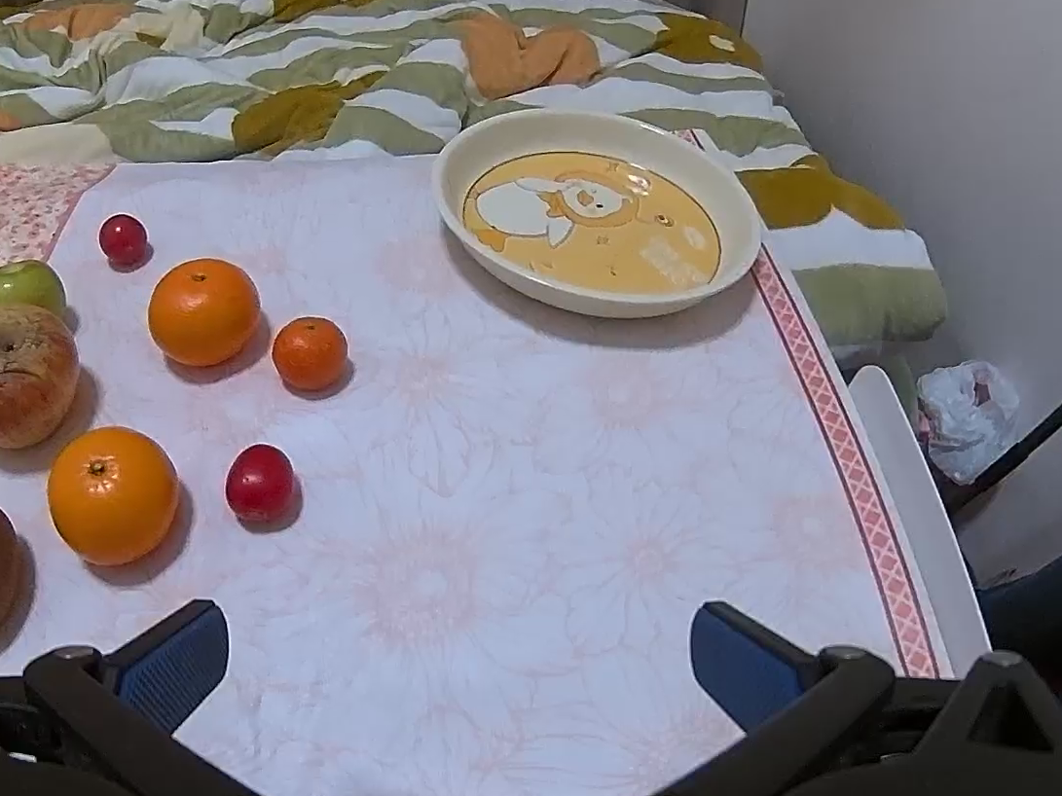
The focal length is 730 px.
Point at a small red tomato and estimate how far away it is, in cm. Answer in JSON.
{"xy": [259, 489], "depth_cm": 29.6}
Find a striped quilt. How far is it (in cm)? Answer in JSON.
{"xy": [248, 54], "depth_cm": 95.6}
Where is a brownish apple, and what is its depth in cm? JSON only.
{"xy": [10, 357], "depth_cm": 29.0}
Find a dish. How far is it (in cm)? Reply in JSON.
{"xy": [594, 212], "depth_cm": 44.1}
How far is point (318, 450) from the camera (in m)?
0.333
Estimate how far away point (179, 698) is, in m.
0.108
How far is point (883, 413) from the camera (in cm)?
32.6
